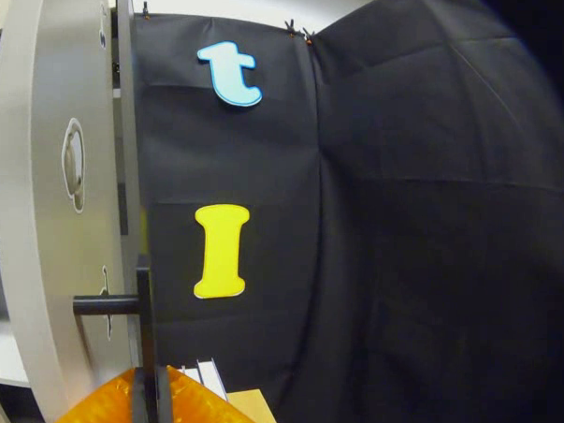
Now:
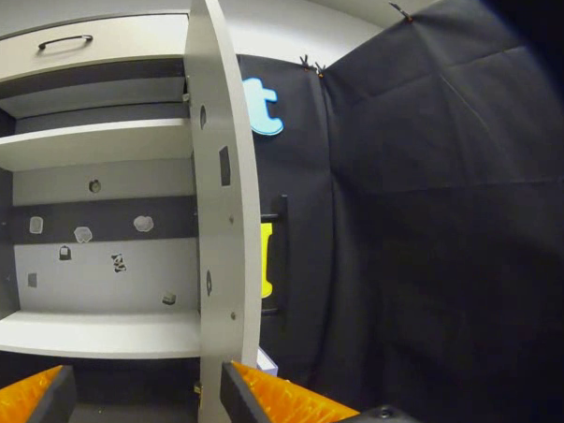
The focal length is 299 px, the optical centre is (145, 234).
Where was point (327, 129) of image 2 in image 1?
[313, 99]
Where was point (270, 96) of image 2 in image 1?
[247, 62]
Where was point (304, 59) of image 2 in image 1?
[289, 24]
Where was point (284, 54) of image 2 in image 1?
[267, 19]
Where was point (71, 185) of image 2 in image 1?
hidden
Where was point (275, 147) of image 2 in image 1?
[252, 119]
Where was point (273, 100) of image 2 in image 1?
[250, 67]
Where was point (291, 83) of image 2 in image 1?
[273, 49]
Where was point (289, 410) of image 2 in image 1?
on the gripper
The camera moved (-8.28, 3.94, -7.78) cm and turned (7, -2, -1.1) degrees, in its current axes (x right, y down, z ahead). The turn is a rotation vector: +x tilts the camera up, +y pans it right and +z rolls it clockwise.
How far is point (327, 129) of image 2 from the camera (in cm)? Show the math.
Same point in image 1: (313, 99)
Lens distortion: too large to triangulate
Depth ≈ 96.2 cm
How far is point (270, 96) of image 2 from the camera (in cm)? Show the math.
Same point in image 1: (247, 62)
Lens distortion: too large to triangulate
Depth ≈ 95.0 cm
